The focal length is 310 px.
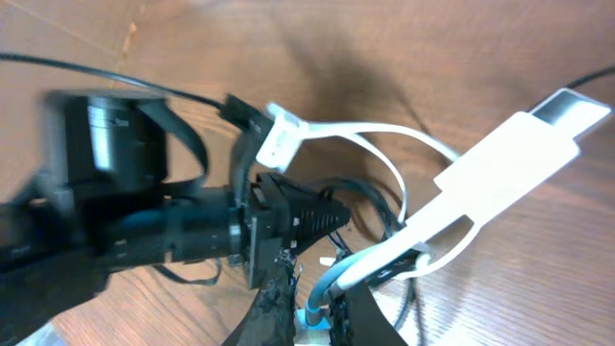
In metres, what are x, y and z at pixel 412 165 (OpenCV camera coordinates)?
(0.105, -0.006, 0.302)

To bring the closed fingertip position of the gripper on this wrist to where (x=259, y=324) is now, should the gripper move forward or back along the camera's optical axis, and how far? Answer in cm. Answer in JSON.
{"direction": "back", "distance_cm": 3.2}

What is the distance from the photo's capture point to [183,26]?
1.976 ft

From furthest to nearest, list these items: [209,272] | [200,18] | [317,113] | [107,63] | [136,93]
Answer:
[107,63] > [200,18] > [209,272] > [317,113] > [136,93]

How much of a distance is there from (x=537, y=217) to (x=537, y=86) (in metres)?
0.111

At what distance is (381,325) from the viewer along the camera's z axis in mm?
62

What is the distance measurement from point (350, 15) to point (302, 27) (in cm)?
7.2

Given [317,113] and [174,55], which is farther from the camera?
[174,55]

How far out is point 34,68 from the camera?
611mm

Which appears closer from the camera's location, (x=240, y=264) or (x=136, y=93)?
(x=136, y=93)

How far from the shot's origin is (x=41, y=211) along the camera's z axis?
188mm

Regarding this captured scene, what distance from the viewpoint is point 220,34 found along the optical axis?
20.74 inches

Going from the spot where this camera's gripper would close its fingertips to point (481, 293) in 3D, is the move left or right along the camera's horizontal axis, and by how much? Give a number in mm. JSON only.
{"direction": "right", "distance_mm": 143}

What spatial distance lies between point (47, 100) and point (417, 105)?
29.4cm

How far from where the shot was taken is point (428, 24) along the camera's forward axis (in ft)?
1.069

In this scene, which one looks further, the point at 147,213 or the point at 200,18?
the point at 200,18

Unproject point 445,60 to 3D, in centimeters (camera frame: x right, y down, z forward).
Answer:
(14.0, -11.1, 30.8)

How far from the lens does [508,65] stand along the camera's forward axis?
275 millimetres

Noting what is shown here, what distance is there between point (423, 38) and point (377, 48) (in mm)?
50

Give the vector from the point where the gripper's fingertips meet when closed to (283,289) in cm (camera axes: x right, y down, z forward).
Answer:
(-0.5, -0.6, -1.8)

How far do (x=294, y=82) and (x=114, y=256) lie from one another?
29.4 centimetres

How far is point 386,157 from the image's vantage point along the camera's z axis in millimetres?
317

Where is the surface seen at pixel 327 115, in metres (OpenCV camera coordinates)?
(0.027, -0.066, 0.370)

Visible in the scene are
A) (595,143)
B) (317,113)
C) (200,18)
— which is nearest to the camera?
(595,143)

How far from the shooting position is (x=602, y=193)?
22.3cm

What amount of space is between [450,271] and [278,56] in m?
0.343

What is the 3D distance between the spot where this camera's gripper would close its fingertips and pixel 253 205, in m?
0.133
